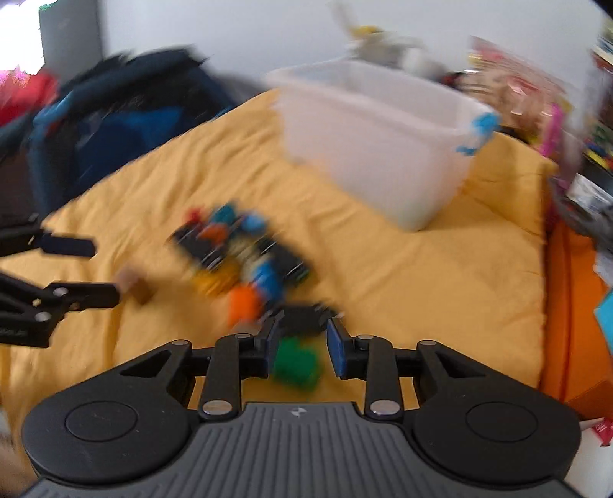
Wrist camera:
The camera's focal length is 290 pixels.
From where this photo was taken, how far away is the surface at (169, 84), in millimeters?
618

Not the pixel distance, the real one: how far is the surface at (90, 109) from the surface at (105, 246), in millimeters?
379

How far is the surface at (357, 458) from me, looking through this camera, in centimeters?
4

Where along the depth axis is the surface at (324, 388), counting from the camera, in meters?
0.20

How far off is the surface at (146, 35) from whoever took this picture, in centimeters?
109

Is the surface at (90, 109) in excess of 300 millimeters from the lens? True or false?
True.

